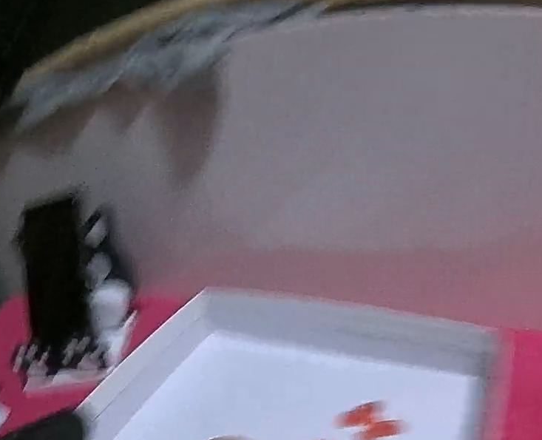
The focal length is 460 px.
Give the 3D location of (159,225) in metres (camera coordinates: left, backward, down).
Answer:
(0.108, -0.434, 0.003)

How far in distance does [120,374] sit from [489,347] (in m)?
0.26

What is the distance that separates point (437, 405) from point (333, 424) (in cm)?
7.1

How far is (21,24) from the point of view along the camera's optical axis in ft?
1.67

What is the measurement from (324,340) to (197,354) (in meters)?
0.11

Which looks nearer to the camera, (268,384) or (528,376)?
(528,376)

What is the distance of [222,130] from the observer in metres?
0.37

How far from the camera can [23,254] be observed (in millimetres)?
398

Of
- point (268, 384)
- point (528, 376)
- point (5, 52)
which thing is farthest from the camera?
point (5, 52)

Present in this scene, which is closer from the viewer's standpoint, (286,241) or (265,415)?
(265,415)

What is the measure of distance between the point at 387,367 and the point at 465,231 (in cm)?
11.7

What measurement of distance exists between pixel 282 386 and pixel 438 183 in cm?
18.7

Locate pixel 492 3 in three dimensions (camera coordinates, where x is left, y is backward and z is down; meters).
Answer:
(-0.150, -0.278, -0.169)

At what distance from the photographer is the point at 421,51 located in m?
0.28

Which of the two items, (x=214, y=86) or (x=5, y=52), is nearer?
(x=214, y=86)

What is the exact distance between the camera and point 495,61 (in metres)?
0.26

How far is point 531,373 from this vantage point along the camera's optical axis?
0.894ft

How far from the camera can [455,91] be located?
0.28 meters

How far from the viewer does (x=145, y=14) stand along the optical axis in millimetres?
392

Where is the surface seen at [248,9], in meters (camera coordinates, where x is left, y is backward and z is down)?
(0.023, -0.343, -0.173)

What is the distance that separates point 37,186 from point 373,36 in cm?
40.5

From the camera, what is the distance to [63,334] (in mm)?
369

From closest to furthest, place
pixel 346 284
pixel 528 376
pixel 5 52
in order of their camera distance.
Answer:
pixel 528 376 → pixel 346 284 → pixel 5 52
